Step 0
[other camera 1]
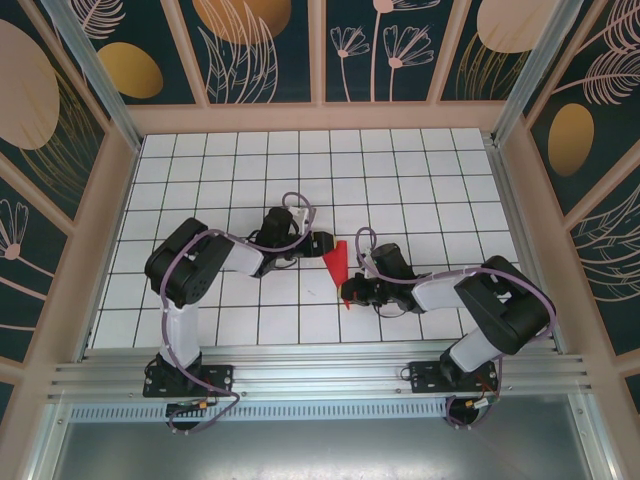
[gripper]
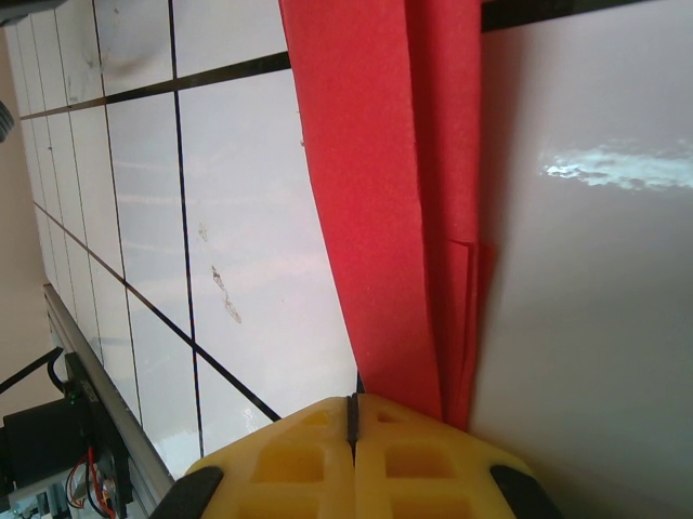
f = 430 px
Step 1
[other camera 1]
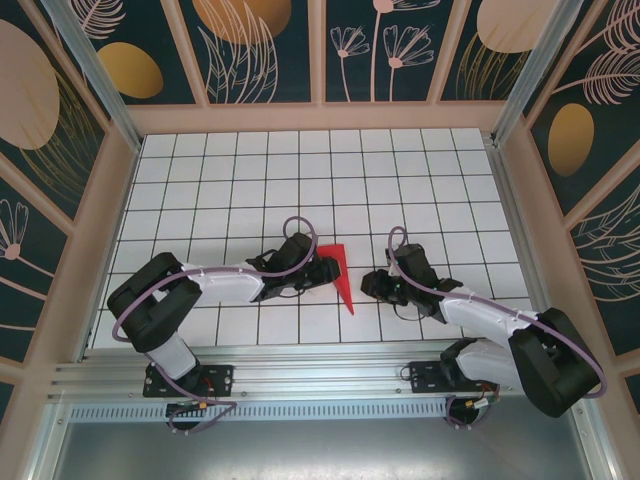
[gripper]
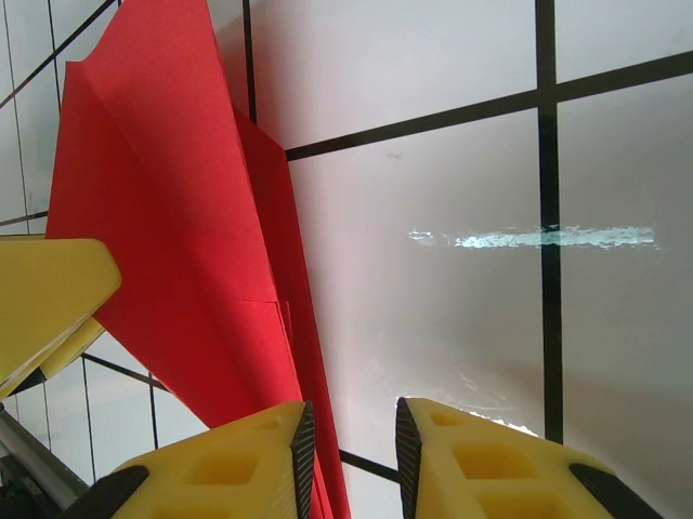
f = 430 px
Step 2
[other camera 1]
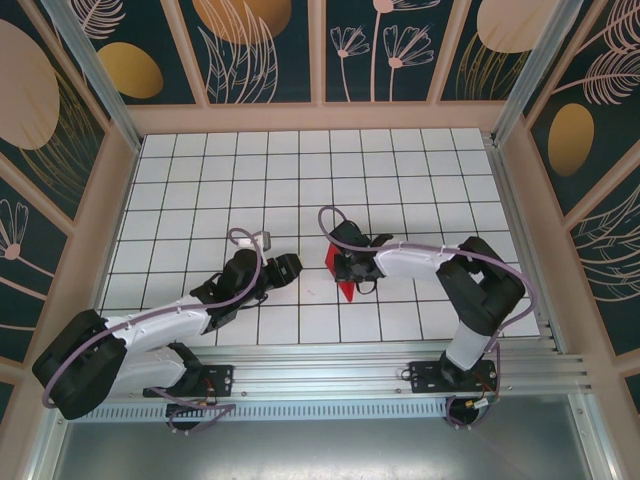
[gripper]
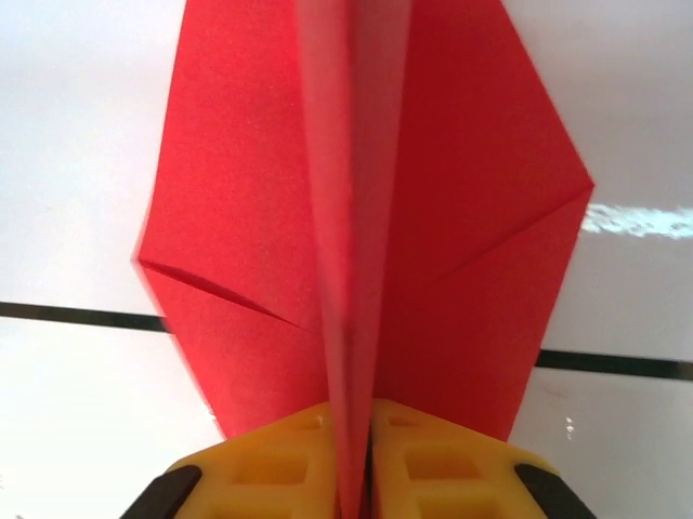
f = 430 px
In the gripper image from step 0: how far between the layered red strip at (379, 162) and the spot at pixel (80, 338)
45.4 centimeters
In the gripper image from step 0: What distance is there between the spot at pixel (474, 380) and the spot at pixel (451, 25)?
5.6 centimeters
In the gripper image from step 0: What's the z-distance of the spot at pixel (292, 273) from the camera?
11.1 centimeters
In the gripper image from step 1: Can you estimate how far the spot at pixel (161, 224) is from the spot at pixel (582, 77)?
13.6 centimeters
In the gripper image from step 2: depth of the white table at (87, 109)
9.6 centimeters
